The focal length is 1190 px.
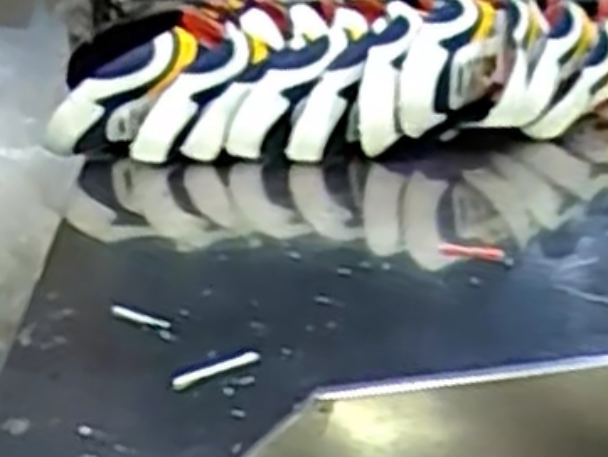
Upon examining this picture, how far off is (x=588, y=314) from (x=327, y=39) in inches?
22.76

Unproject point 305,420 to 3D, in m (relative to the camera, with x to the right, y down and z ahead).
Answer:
(0.001, 0.089, 0.548)

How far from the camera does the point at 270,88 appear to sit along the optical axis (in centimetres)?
131.1

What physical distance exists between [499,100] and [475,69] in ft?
0.15

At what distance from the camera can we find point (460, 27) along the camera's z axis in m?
1.33

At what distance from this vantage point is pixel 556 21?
1.42 meters

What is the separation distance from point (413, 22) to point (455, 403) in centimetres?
83.8

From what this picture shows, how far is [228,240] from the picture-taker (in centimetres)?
130.8

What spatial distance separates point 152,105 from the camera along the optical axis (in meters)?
1.35

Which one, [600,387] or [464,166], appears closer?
[600,387]

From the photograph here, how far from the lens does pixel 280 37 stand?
148.2 cm

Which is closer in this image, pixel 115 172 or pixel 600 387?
pixel 600 387

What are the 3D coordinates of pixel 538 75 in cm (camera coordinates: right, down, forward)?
(26.6, -17.4, 135.0)

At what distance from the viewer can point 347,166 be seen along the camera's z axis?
1.35 metres

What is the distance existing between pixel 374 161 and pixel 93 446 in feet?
2.21

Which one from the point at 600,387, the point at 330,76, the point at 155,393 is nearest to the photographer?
the point at 600,387

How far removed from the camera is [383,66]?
128.5cm

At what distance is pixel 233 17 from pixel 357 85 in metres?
0.28

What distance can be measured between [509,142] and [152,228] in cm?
42.2

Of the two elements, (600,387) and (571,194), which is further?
(571,194)

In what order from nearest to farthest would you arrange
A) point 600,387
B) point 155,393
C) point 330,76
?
point 600,387 → point 155,393 → point 330,76

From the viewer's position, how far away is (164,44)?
4.598ft

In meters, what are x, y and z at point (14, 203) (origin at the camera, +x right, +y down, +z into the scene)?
(-0.426, -0.037, 1.766)
